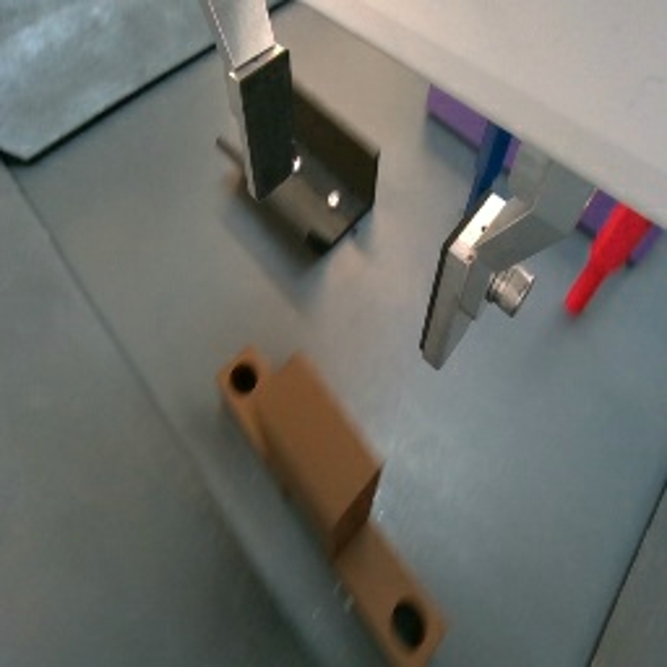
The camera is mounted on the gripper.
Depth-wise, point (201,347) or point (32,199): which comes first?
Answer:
point (201,347)
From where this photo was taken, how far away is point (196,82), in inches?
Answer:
about 18.1 inches
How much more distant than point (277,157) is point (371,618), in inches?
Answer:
about 2.2 inches
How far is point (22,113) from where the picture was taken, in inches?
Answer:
about 15.6 inches
